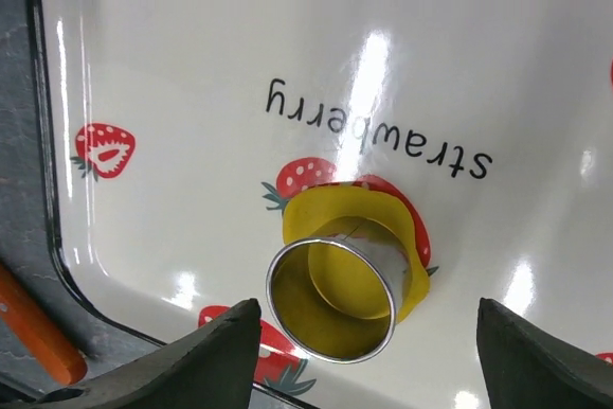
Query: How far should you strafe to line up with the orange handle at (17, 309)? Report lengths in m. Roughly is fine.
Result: Close to 0.24 metres left.
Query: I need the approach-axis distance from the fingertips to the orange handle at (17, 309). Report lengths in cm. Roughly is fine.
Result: Roughly 9 centimetres ahead of the tips.
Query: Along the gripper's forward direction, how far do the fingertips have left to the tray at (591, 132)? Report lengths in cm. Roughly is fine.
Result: 7 centimetres from the fingertips.
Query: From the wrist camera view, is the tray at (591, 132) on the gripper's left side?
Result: no
